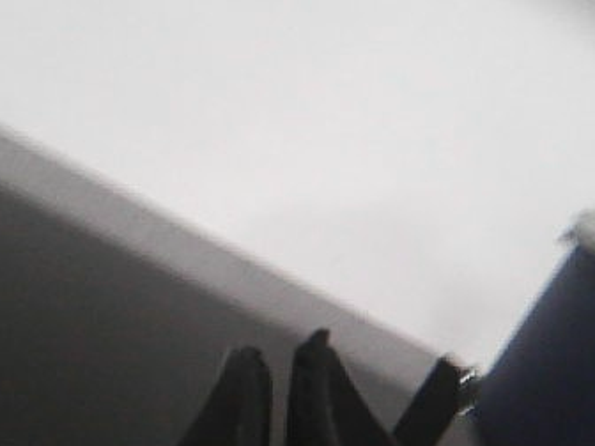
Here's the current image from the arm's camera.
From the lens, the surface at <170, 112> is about 561 millimeters away.
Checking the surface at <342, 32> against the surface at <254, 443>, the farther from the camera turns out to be the surface at <342, 32>.
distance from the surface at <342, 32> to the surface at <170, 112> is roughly 122 millimeters
